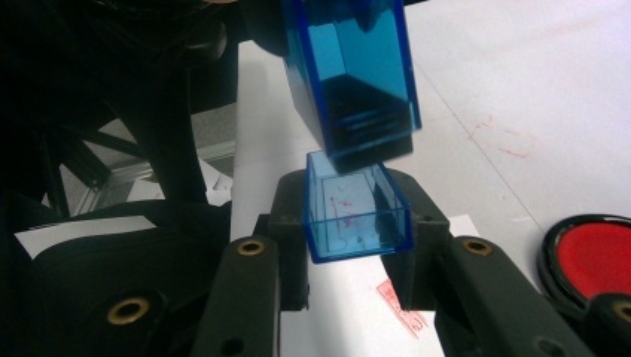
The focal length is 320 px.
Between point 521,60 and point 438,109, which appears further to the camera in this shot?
point 521,60

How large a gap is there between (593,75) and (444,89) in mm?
124

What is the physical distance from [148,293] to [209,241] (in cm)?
24.6

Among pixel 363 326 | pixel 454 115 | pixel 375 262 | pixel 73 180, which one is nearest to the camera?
pixel 363 326

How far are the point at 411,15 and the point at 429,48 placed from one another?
3.45 inches

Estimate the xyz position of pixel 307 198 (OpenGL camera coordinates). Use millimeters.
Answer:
(-2, -6, -89)

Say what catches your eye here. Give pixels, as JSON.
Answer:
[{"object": "clear blue cap", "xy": [356, 216]}]

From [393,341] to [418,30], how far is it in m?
0.35

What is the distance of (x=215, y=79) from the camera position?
4.196 ft

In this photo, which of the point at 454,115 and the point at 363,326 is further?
the point at 454,115

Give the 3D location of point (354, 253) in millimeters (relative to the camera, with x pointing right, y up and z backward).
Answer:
(9, -18, -75)

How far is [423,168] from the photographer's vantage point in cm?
24.4

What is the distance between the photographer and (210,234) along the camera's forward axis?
1.003 ft

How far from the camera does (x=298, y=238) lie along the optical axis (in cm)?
7.7

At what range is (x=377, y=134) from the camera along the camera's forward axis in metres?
0.07

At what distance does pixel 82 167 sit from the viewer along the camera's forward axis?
1.20 meters

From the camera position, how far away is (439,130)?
0.27 m

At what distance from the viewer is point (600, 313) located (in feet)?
0.18
